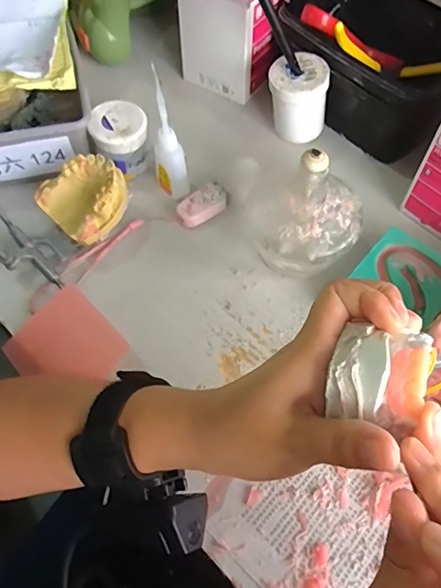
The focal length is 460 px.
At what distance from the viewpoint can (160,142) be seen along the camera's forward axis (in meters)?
0.40

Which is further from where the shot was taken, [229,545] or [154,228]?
[154,228]

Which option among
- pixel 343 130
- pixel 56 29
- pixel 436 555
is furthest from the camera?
pixel 343 130

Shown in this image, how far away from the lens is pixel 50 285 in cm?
38.5

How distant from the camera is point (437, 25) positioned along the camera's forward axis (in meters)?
0.47

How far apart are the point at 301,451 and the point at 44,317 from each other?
241 millimetres

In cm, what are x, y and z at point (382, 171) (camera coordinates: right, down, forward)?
(17.1, -12.9, 47.5)

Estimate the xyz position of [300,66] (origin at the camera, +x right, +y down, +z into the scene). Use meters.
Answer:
(0.077, -0.216, 0.439)

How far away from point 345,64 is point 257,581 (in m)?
0.44

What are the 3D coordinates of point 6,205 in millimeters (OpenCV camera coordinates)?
(-192, -79, 437)

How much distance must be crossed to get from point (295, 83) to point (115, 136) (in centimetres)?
17.4

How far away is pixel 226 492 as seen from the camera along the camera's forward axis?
30.5 centimetres

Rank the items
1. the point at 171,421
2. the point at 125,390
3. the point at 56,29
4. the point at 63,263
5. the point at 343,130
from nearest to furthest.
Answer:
the point at 171,421 → the point at 125,390 → the point at 63,263 → the point at 56,29 → the point at 343,130

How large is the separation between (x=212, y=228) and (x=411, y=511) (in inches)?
12.21

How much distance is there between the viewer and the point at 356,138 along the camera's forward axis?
0.48 metres

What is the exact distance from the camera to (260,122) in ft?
1.65

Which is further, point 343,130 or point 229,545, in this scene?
point 343,130

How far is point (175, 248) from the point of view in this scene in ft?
1.33

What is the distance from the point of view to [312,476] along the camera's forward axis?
1.012 ft

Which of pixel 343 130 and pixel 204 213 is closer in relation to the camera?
pixel 204 213

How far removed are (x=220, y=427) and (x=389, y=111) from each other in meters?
0.37

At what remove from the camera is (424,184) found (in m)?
0.40

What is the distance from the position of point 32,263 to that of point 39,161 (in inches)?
3.89
